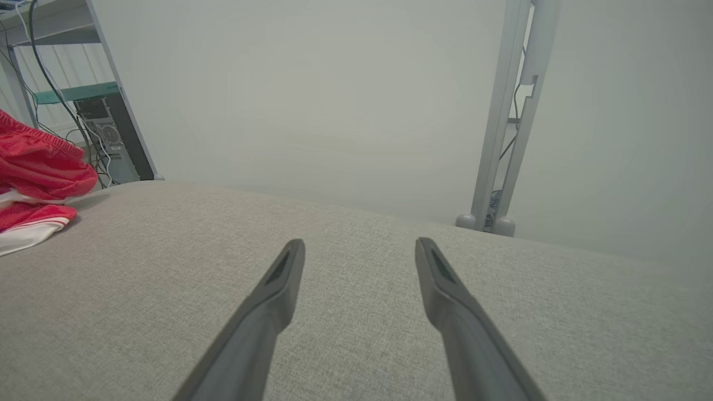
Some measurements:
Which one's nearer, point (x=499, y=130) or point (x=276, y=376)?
Point (x=276, y=376) is the nearer one.

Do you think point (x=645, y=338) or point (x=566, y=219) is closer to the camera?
I'd say point (x=645, y=338).

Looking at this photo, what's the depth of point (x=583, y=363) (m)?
Approximately 0.154 m.

